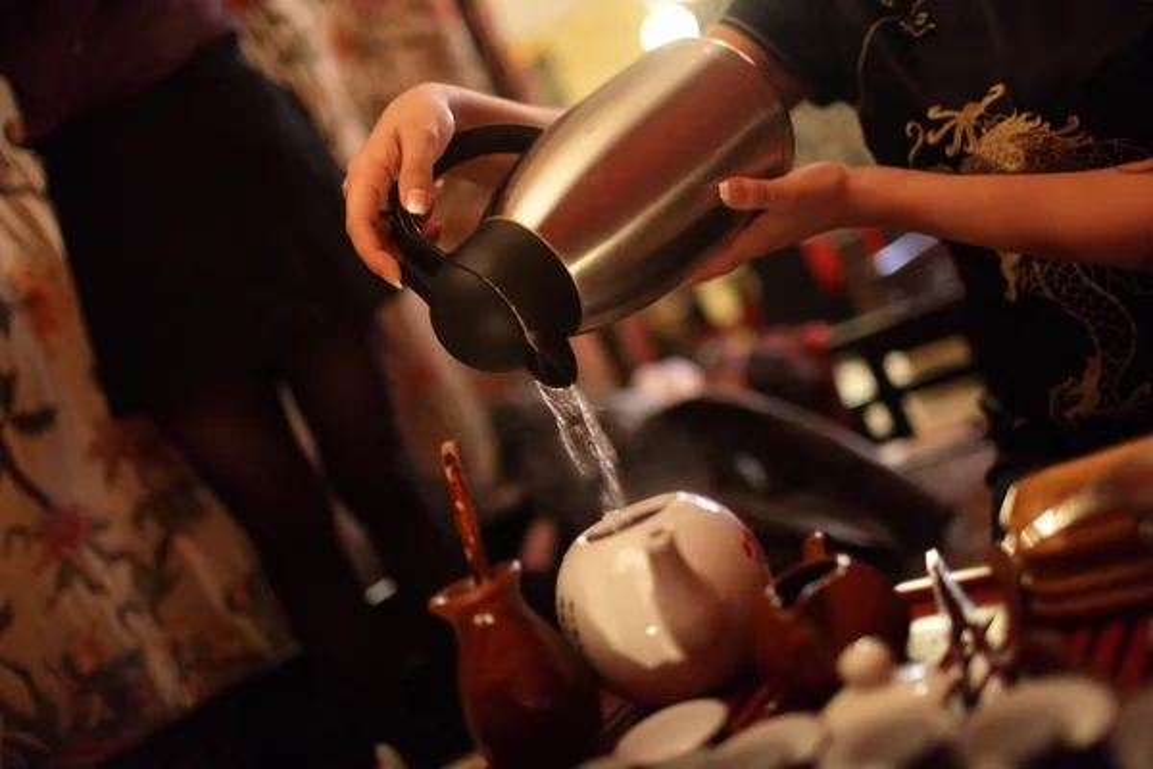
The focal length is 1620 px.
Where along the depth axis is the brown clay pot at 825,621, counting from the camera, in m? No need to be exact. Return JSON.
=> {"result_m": 0.98}
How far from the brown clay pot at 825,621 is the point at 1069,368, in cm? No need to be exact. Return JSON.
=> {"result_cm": 36}
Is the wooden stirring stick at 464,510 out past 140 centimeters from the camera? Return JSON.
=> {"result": false}
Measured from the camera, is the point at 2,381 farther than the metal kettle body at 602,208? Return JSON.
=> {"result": true}
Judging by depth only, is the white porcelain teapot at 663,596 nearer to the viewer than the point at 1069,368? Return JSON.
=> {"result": true}
